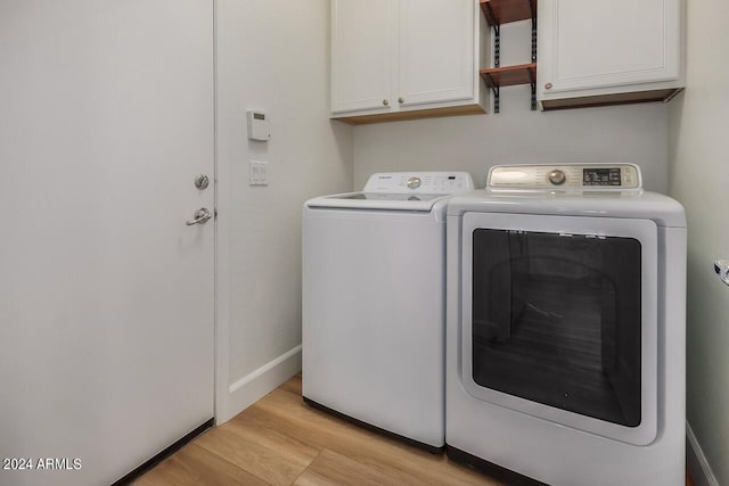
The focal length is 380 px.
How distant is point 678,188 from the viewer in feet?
5.22

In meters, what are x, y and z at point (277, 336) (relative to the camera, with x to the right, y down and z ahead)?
(-0.46, 0.49, 2.01)

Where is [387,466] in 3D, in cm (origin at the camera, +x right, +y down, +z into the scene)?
(9, 84, 143)

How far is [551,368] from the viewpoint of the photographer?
123cm

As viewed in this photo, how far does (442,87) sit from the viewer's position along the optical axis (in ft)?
6.29

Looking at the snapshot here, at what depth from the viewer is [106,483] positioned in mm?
1279

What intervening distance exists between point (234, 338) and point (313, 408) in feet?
1.63

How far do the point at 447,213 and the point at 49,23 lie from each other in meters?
1.33

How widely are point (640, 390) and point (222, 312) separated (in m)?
1.54

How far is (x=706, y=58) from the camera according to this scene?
125 centimetres

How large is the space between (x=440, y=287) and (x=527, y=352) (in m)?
0.36

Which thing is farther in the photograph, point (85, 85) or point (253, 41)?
point (253, 41)

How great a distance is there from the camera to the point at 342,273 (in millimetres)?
1637

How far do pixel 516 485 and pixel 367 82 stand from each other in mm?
1980

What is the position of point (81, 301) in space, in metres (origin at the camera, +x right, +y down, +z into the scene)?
(-0.87, 0.18, 1.17)

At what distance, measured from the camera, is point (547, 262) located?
122 cm

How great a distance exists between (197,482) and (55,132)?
1225 millimetres

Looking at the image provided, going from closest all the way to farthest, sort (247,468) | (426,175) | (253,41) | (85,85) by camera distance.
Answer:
1. (85,85)
2. (247,468)
3. (253,41)
4. (426,175)

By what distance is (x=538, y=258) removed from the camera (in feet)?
4.05

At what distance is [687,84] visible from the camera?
1453 millimetres

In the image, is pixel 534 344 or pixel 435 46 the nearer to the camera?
pixel 534 344

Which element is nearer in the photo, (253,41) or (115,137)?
(115,137)

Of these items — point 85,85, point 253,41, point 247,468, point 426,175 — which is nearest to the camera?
point 85,85
